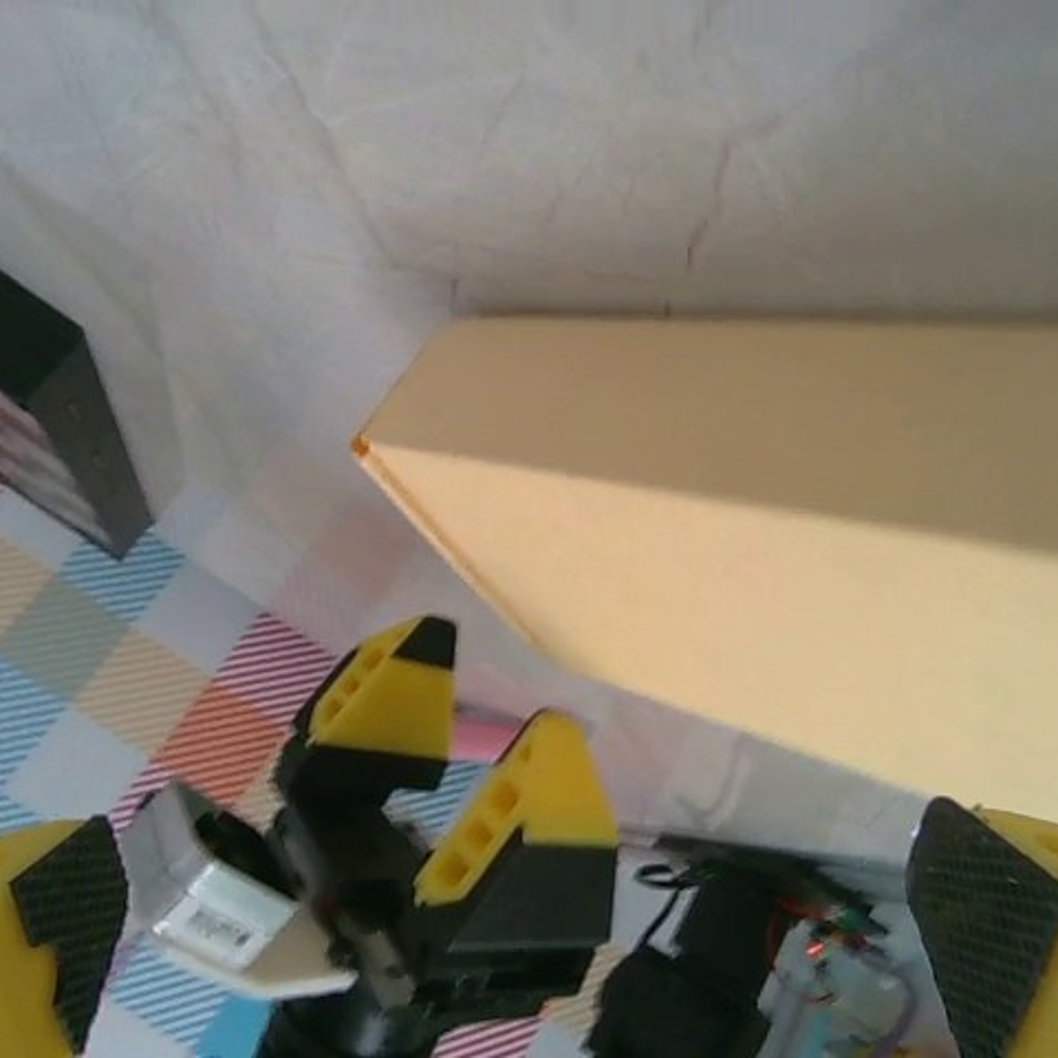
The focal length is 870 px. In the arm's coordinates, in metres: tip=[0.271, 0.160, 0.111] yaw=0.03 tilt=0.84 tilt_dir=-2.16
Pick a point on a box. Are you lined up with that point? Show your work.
Box: pixel (907, 552)
Where the gripper would land if it went straight down: (875, 245)
Gap right in the image ≈ 0.024 m
Gap up in the image ≈ -0.009 m
Image right, in the arm's axes = (cos(yaw), sin(yaw)) = (cos(0.03), sin(0.03)) = (1.000, 0.030)
Image up, in the arm's axes = (-sin(yaw), cos(yaw)) = (-0.030, 1.000)
Move = gap right × image right + gap up × image up = 0.024 × (1.000, 0.030) + (-0.009) × (-0.030, 1.000) = (0.024, -0.008) m
Goal = tip + move = (0.271, 0.160) + (0.024, -0.008) = (0.295, 0.152) m
Length of the move = √(0.024² + (-0.008)²) = 0.025 m
Lined up (within 0.02 m)? 0.025 ≥ 0.02, so no
